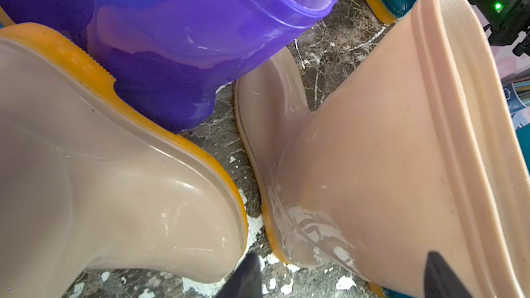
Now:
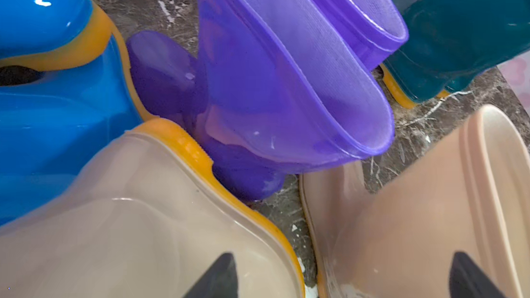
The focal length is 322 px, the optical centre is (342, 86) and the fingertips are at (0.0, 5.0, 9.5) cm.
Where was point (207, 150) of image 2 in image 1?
[106, 66]
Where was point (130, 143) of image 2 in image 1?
out of view
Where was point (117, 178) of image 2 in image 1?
out of view
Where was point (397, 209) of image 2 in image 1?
[343, 116]
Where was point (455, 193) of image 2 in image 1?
[408, 79]
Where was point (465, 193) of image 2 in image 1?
[420, 75]
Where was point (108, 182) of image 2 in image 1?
out of view
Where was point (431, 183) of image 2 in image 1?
[381, 75]
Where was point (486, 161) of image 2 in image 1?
[444, 36]
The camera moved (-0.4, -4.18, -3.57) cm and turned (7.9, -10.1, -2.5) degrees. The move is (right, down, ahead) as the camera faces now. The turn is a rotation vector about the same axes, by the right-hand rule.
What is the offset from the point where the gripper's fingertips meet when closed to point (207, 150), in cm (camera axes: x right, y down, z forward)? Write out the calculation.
Match in image 1: (106, 66)
Lens distortion: small, but non-square pixels can throw off triangulation
Estimated depth ≈ 31.0 cm
Right of the camera ≈ -13.0 cm
Down from the camera ≈ 5.8 cm
From the fingertips = (right, down, depth) − fingertips = (-13.0, 5.8, 31.0) − (0.0, 5.0, 9.5) = (-13.0, 0.8, 21.5) cm
Is that point where the fingertips would close? no
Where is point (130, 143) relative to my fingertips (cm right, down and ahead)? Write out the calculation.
Match in image 1: out of view, so can't triangulate
Estimated depth ≈ 24.9 cm
Right of the camera ≈ -16.4 cm
Down from the camera ≈ 4.1 cm
From the fingertips = (right, down, depth) − fingertips = (-16.4, 4.1, 24.9) − (0.0, 5.0, 9.5) = (-16.4, -0.9, 15.4) cm
Is that point where the fingertips would close? no
